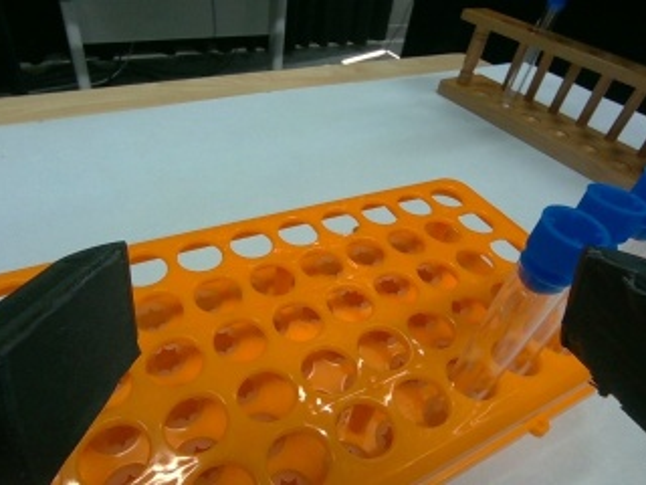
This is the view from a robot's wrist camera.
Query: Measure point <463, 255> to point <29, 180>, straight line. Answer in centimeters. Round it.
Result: 27 cm.
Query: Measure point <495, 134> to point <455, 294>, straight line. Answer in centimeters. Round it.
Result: 29 cm.
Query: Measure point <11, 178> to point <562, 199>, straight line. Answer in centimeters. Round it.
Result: 40 cm.
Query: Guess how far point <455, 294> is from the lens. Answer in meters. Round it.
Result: 0.18 m.
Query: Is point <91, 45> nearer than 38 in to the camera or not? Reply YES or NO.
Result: NO.
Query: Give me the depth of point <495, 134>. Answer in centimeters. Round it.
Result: 43 cm.
